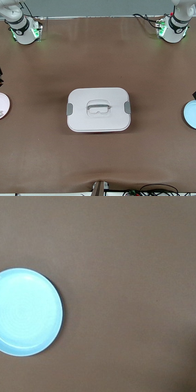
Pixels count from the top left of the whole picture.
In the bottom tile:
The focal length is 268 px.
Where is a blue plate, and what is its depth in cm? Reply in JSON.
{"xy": [21, 322], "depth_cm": 57.5}
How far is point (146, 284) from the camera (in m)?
0.545
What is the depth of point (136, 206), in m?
0.535
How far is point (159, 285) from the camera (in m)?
0.543
